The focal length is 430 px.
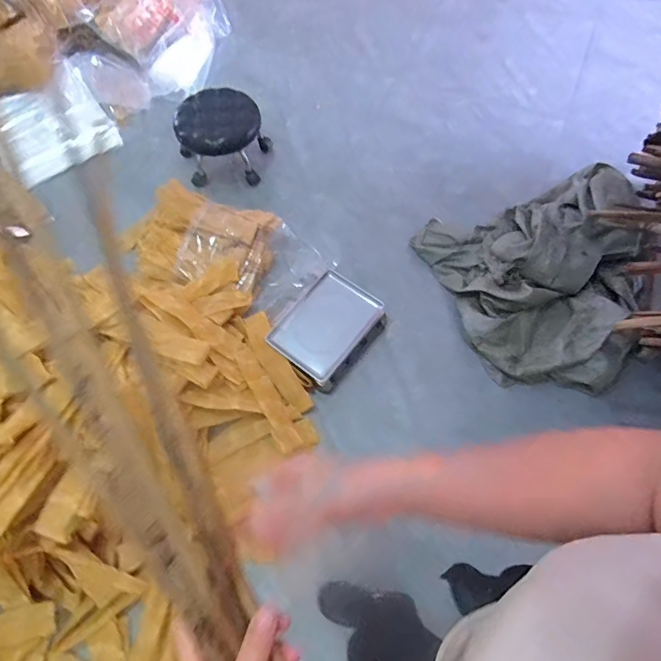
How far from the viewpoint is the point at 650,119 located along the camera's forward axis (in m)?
1.930

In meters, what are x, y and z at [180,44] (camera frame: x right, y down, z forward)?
(-0.708, -1.353, 2.018)

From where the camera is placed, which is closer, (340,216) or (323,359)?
(323,359)

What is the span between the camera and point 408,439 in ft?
4.613

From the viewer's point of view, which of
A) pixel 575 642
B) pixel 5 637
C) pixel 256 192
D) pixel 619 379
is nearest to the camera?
pixel 575 642

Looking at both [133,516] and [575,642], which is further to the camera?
[133,516]

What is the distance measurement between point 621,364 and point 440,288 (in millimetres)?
604

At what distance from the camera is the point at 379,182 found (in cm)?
182.7

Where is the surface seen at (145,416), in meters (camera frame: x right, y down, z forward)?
(-0.516, 0.242, 1.194)

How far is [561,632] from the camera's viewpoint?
0.743 feet

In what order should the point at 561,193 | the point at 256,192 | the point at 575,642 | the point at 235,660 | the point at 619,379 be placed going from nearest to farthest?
1. the point at 575,642
2. the point at 235,660
3. the point at 619,379
4. the point at 561,193
5. the point at 256,192

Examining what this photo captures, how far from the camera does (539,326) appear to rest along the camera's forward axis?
1.343 metres

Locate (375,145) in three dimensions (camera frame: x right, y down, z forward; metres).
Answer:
(0.198, -0.805, 1.862)

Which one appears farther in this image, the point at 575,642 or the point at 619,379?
the point at 619,379

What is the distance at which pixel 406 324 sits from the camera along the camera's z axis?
1.456 m

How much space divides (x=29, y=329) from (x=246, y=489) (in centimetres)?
73.2

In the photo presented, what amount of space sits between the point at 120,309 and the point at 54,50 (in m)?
1.640

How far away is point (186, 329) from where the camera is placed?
1.315 m

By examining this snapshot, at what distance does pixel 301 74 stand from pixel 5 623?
7.538ft

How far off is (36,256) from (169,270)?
0.377m

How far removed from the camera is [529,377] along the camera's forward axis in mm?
1378

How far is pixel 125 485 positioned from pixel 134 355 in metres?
0.346

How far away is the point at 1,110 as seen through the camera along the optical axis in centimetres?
191.5
